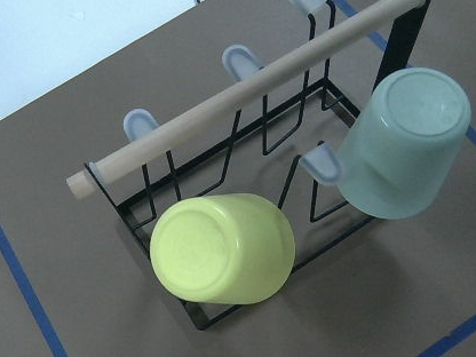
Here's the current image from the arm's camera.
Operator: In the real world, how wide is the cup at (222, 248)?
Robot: It's about 6.2 cm across.
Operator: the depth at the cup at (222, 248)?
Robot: 29.2 cm from the camera.
